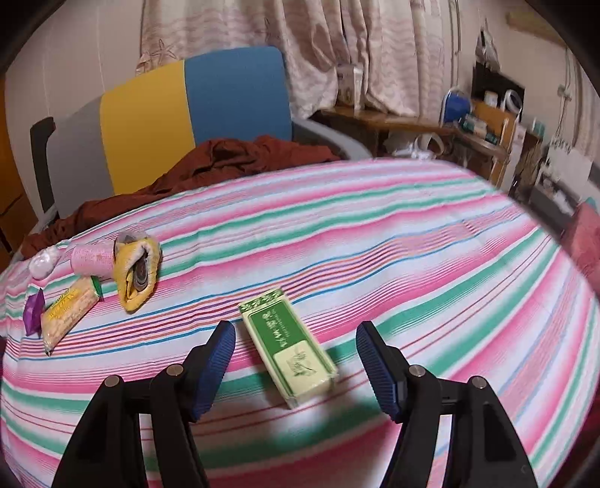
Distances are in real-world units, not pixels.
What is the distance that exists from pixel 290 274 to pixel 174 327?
0.109m

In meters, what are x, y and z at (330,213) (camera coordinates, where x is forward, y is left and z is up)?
(0.265, -0.042, 0.057)

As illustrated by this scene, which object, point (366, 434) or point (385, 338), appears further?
point (385, 338)

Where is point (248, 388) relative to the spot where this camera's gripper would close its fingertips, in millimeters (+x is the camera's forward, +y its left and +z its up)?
(0, 30, -44)

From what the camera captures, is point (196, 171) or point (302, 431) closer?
point (302, 431)

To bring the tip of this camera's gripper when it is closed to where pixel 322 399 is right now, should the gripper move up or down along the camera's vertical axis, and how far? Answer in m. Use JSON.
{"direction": "down", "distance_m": 0.047}

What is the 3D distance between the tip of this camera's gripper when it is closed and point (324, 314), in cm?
4.6

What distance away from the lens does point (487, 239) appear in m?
0.221

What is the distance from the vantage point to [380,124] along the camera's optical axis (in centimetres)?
64.6

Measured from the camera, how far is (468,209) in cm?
27.2

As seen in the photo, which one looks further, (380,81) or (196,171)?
(380,81)

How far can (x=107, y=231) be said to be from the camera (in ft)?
0.916

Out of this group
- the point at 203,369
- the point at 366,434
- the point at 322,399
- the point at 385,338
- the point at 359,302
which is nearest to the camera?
the point at 203,369

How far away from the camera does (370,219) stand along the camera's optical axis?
0.253m

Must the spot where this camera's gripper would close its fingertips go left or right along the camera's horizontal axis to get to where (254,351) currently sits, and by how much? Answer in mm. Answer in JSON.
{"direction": "left", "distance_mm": 29}

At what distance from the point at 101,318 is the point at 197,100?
80.0 centimetres

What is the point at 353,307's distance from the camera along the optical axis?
0.172m

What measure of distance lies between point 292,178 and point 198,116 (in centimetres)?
60.9

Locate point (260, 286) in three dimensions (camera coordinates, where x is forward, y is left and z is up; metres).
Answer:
(0.194, 0.029, -0.020)

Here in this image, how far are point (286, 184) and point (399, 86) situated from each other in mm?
1114

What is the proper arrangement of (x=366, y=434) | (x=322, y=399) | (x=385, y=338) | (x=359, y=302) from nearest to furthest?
(x=366, y=434)
(x=322, y=399)
(x=385, y=338)
(x=359, y=302)

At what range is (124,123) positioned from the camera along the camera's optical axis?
0.563 m

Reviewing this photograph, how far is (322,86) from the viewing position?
2.754ft

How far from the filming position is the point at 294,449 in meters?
0.099

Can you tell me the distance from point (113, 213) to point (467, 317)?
52.8cm

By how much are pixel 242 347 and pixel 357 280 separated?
10.8cm

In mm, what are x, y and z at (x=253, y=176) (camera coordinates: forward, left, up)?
(359, 68, 142)
